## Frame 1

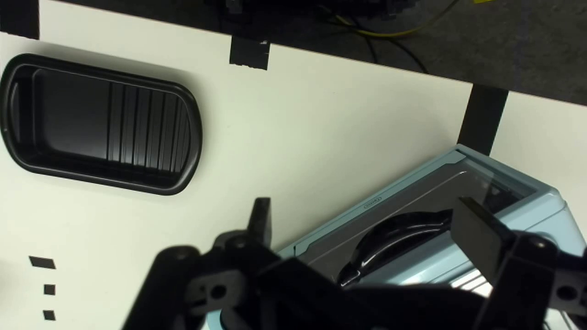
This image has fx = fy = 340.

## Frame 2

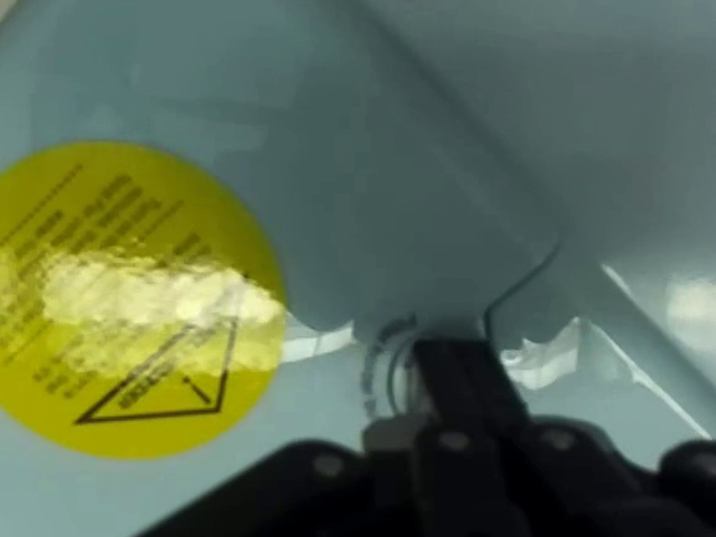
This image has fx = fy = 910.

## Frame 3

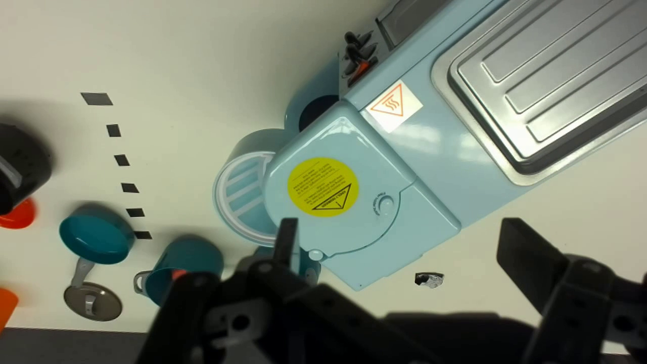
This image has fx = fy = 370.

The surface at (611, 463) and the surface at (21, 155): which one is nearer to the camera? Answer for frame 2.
The surface at (611, 463), I think.

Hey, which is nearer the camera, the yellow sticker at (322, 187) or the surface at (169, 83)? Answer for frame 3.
The yellow sticker at (322, 187) is in front.

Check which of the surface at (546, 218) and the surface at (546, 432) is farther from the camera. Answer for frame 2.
I'd go with the surface at (546, 218).

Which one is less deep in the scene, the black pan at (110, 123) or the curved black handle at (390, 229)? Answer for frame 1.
Pretty sure it's the curved black handle.

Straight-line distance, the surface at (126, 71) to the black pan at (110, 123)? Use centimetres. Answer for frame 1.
Around 7 cm, point to point.

